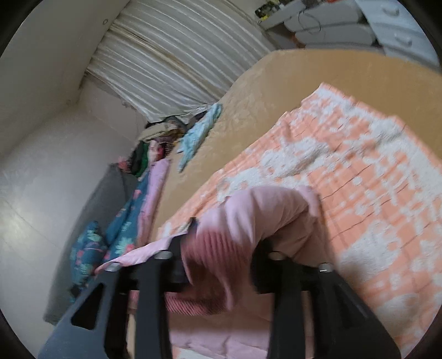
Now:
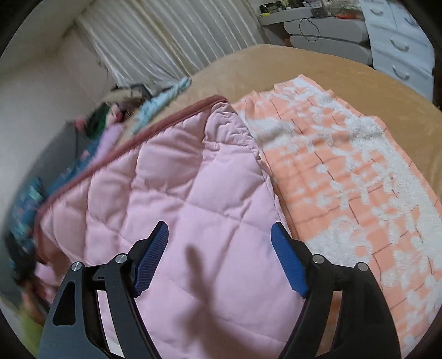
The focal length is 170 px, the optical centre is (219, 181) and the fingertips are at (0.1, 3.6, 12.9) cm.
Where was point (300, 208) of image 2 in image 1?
[344, 219]
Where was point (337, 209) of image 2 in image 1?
[372, 214]
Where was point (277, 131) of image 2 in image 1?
[315, 153]
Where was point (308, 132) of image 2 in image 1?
[341, 149]
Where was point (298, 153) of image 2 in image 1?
[336, 170]
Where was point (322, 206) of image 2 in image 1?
[360, 214]
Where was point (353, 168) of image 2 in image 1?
[382, 173]
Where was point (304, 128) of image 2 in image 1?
[337, 146]
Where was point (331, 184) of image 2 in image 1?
[365, 193]
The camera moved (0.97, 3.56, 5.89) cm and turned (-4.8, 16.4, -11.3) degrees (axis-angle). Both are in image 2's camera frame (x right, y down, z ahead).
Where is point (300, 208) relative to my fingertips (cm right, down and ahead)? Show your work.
Match in image 1: (344, 219)
Lens distortion: too large to triangulate
Depth ≈ 20.0 cm
Right of the camera ≈ 10.4 cm
Down from the camera ≈ 3.6 cm
From the fingertips = (right, down, depth) - fingertips = (10.4, 3.6, 20.0) - (0.1, 3.6, 12.9) = (10.3, 0.0, 7.1) cm
Would the fingertips close on that exact spot? no
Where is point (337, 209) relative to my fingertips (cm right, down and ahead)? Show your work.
Match in image 1: (372, 214)
Lens distortion: too large to triangulate
Depth ≈ 17.0 cm
Right of the camera ≈ 14.6 cm
Down from the camera ≈ 3.5 cm
From the fingertips = (right, down, depth) - fingertips = (14.6, 3.5, 17.0) - (0.1, 3.6, 12.9) = (14.5, -0.1, 4.1) cm
Would the fingertips close on that exact spot? no
